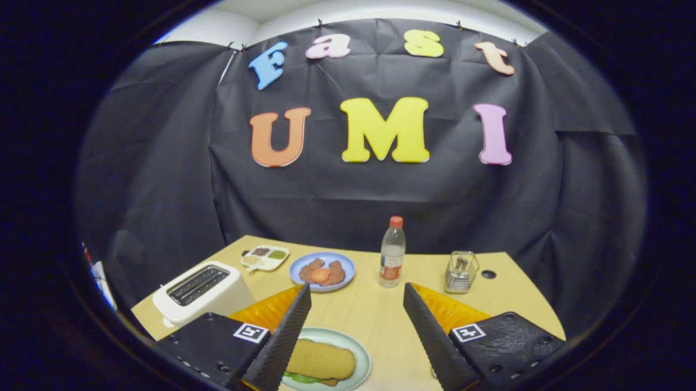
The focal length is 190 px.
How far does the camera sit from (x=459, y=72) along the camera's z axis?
59.2 cm

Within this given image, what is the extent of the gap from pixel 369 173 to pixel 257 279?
0.629 meters

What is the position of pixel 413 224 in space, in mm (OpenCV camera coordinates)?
(277, 141, 781)

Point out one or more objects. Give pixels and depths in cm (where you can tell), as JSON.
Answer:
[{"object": "pale green plate", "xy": [360, 358]}, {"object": "small metal wire holder", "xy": [460, 272]}, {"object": "small divided tray", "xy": [263, 257], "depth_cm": 62.9}, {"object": "clear bottle", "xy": [393, 253]}, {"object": "blue plate", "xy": [322, 271], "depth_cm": 54.1}, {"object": "white toaster", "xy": [202, 292]}]

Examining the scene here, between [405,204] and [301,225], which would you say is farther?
[301,225]

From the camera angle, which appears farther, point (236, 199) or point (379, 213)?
point (236, 199)

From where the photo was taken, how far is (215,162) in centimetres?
85.9

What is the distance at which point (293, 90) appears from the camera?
31.43 inches

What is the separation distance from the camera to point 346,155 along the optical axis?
0.809 metres

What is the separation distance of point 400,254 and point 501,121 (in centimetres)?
78.1

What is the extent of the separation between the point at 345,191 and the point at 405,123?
0.414 m

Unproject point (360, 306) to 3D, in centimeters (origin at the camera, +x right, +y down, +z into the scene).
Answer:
(2.7, 31.9, 41.1)

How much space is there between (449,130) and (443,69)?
1.208ft

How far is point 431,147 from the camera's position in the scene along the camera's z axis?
2.356ft

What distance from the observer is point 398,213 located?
78.6 cm

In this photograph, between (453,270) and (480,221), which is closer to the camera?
(453,270)

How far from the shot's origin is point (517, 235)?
65.1cm

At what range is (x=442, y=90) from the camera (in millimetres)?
644
